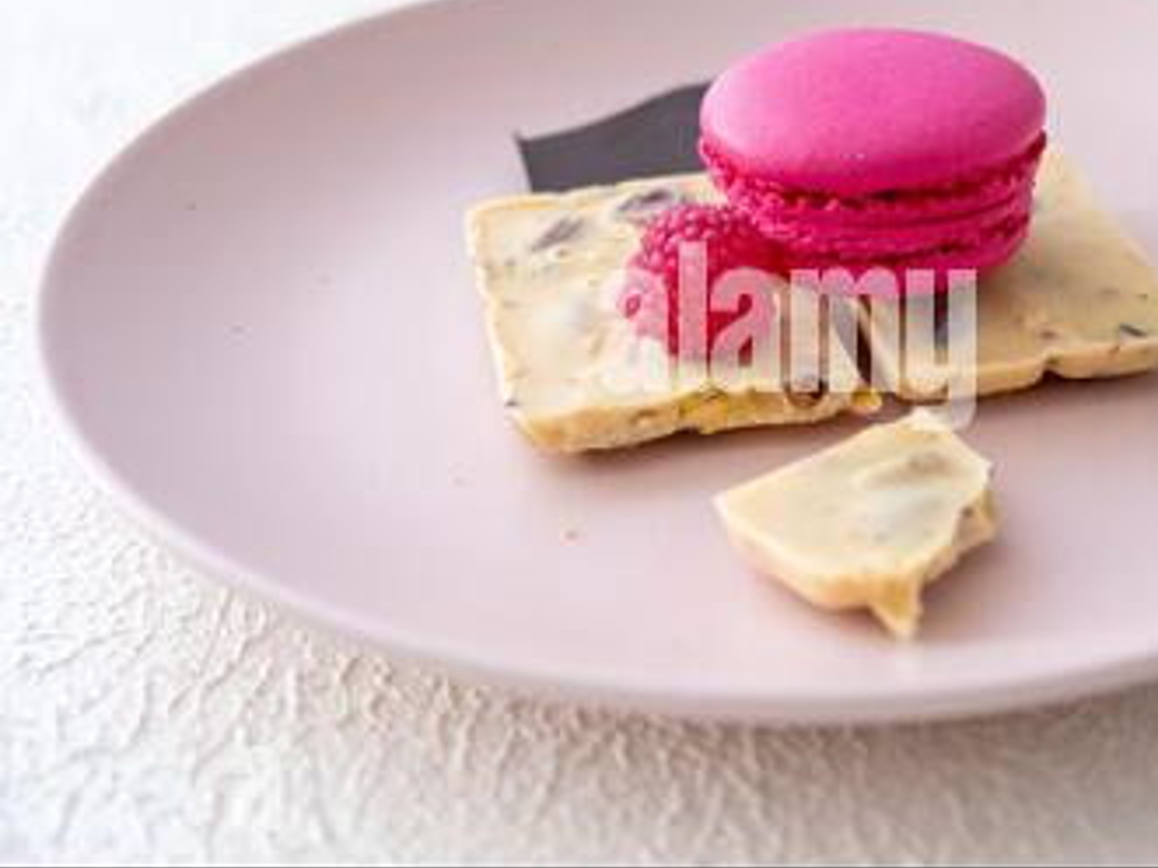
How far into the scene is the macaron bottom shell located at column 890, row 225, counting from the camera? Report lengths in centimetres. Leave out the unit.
41.1

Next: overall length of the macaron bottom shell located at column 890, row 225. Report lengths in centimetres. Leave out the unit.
4.1

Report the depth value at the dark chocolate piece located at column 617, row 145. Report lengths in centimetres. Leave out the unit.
46.6

